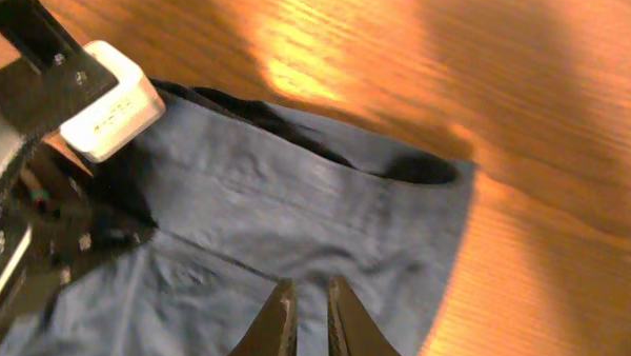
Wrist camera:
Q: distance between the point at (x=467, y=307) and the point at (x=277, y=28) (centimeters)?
25.8
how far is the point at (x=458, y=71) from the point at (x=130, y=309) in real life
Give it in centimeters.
30.8
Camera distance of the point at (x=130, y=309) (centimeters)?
25.0
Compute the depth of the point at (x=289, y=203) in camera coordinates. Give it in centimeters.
25.6
